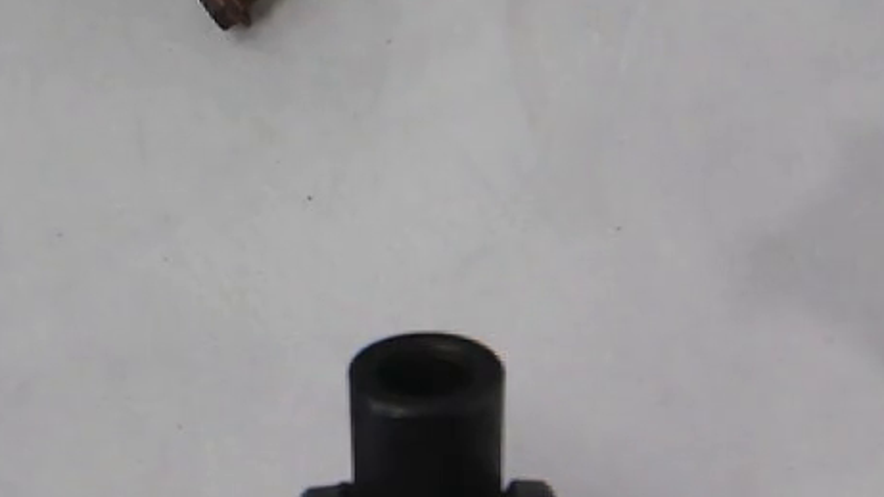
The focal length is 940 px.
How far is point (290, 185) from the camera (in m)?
0.306
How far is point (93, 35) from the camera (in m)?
0.322
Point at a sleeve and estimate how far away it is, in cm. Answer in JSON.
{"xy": [426, 419], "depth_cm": 9.9}
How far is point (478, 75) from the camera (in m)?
0.292
